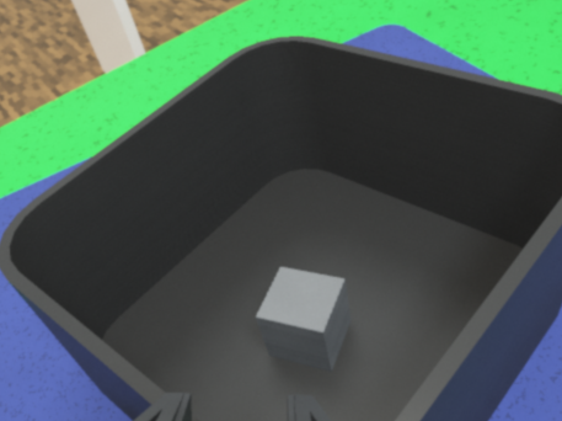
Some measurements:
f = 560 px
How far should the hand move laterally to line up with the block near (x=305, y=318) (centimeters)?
Right: 2.0 centimeters
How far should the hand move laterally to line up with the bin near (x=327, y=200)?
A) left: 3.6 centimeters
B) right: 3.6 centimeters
B
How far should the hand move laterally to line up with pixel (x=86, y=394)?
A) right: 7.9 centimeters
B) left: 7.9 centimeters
B
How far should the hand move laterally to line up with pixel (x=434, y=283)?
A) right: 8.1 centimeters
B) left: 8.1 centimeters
A
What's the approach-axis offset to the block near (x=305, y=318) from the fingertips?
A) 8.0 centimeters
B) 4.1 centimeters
A
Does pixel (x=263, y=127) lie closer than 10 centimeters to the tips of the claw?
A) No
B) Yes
A
